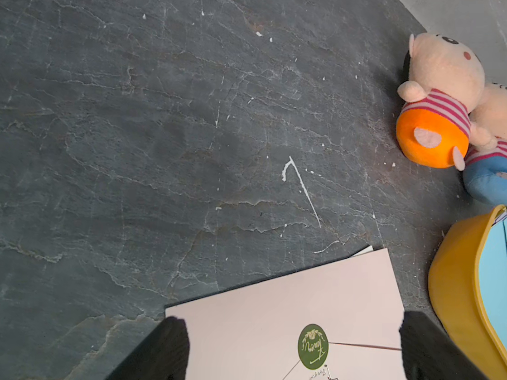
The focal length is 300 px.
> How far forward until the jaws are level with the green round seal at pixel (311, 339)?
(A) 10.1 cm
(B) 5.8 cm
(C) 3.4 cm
A
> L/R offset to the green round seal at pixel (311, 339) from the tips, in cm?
right: 1.5 cm
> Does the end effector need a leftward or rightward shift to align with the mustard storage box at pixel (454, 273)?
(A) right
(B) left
A
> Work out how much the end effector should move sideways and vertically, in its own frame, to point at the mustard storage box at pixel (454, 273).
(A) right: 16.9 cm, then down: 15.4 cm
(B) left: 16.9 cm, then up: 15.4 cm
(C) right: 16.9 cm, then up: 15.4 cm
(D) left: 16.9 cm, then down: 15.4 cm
A
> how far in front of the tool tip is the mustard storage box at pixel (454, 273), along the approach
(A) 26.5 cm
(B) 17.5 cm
B
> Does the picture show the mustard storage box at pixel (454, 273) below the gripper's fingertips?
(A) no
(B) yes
A
